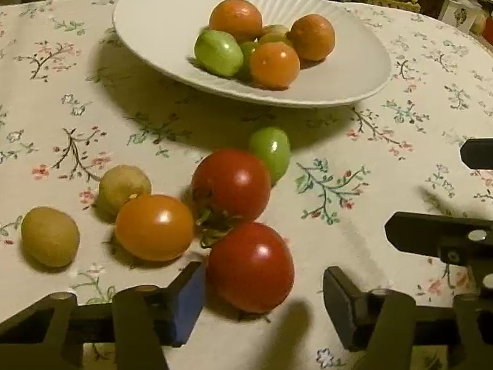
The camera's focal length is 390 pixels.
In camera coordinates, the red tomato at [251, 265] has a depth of 6.1 inches.
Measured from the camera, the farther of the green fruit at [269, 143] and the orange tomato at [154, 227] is the green fruit.
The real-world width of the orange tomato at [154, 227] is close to 1.4 inches.
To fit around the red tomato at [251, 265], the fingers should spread 1.4 inches.
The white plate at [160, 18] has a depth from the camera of 10.9 inches.
